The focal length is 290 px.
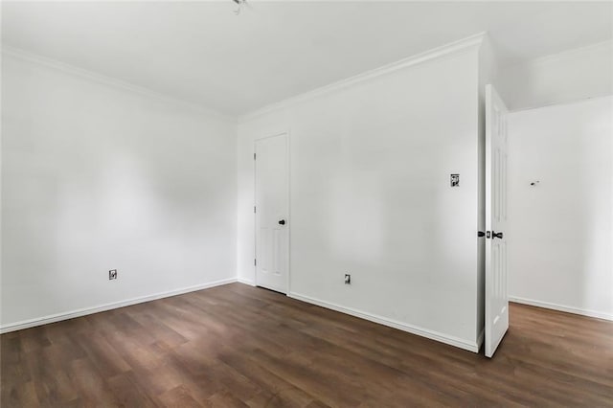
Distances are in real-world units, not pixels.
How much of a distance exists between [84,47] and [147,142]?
3.94 ft

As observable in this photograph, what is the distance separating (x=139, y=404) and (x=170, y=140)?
3.09m

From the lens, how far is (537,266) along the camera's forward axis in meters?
3.42

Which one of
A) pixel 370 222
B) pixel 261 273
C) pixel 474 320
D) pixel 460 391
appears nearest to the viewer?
pixel 460 391

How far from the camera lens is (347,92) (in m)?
3.30

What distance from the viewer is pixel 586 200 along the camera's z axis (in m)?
3.12

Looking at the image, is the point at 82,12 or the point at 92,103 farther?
the point at 92,103

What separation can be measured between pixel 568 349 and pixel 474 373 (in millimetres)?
1029

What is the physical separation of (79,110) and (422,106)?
3595mm

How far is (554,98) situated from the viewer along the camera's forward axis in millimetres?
3061

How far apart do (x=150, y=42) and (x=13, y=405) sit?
9.15 ft

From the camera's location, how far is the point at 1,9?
2.17 meters

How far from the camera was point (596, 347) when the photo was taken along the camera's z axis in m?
2.45

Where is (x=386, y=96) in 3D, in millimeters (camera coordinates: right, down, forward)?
(823, -1109, 2988)

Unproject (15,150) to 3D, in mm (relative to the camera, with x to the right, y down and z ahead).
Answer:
(-2778, -508, 2775)

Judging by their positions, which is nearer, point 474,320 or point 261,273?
point 474,320

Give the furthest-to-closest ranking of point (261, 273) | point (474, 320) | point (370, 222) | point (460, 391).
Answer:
point (261, 273)
point (370, 222)
point (474, 320)
point (460, 391)

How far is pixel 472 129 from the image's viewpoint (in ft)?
8.02

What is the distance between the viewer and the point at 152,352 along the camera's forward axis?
2387 millimetres

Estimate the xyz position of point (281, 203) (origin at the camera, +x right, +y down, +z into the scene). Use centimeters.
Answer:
(-35, -1, 405)

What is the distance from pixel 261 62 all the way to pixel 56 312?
332 centimetres

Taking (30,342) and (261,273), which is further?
(261,273)

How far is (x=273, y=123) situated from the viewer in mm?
4133
